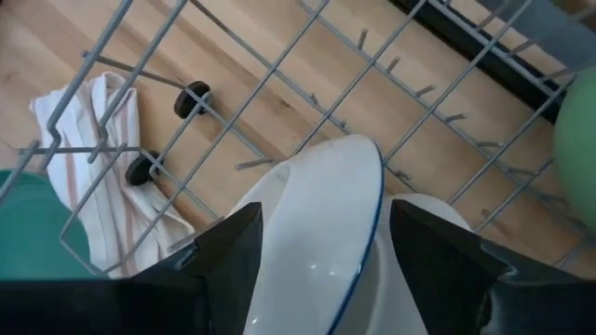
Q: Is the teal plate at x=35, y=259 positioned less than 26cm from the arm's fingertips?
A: no
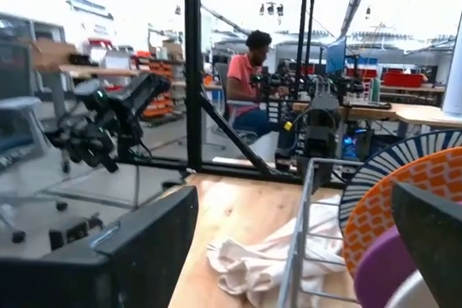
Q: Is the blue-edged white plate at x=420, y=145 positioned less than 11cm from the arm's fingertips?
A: no
